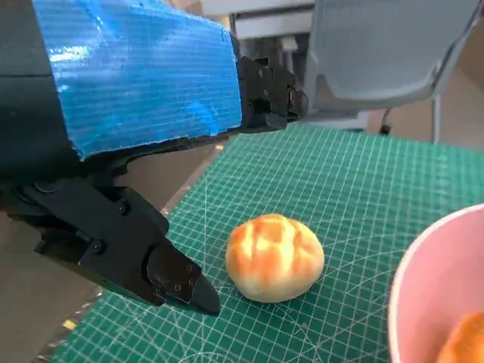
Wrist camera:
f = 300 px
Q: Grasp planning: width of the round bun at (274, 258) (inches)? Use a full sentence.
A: The round bun at (274, 258) is approximately 2.9 inches in width.
